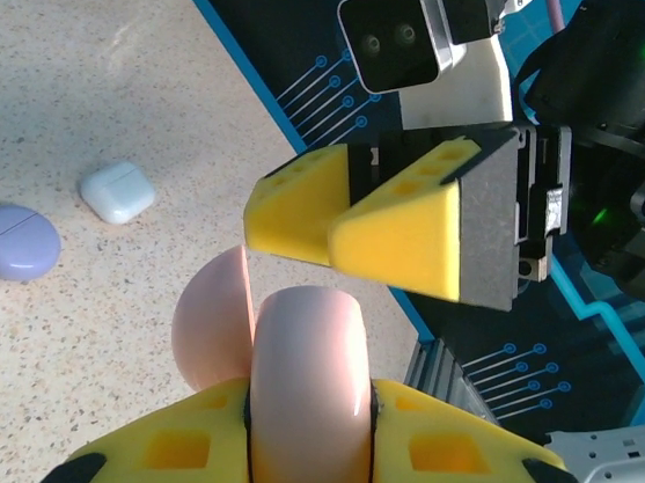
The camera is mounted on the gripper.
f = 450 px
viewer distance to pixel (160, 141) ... 17.5 in
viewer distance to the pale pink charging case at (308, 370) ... 2.7 in
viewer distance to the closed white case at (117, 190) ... 13.4 in
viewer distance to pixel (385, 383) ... 3.3 in
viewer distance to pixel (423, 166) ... 5.8 in
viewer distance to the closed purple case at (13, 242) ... 10.2 in
